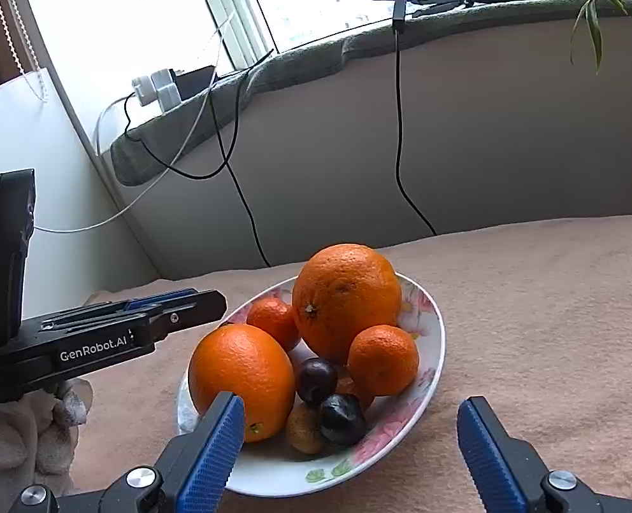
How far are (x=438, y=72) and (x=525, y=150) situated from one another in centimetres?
13.1

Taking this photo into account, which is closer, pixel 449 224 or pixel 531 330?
pixel 531 330

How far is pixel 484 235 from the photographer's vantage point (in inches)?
12.34

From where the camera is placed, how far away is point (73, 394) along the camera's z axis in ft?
0.559

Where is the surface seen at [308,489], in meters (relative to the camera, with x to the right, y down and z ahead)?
(-0.005, 0.104, 0.154)

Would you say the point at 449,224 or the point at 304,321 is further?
the point at 449,224

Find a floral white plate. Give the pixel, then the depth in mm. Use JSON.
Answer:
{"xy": [276, 481], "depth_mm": 170}

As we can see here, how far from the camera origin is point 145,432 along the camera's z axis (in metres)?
0.270

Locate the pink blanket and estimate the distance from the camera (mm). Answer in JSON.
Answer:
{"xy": [567, 344], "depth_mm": 194}

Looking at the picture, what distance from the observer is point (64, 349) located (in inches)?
5.46

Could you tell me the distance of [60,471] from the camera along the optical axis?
154 mm

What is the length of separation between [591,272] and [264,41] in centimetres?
120.6

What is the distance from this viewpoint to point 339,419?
0.176 meters

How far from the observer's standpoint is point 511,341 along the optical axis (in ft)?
0.702

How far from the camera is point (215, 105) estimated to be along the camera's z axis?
478 mm

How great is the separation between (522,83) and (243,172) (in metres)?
0.362

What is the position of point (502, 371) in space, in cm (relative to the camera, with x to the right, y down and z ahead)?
(10.7, 6.4, 19.9)

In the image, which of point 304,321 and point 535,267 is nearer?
point 304,321

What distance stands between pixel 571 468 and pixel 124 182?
0.667 meters

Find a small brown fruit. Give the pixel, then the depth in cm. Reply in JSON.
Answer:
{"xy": [305, 429], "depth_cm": 19.0}
